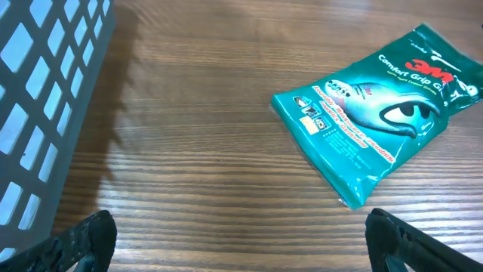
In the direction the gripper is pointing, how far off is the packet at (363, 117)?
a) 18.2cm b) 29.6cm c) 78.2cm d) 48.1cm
a)
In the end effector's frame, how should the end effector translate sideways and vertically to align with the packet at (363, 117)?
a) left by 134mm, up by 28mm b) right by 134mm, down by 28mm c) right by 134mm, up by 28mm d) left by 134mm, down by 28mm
b)
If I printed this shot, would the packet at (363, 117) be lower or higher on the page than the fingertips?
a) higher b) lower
a)
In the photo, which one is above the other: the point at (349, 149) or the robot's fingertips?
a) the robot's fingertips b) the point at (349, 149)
b)
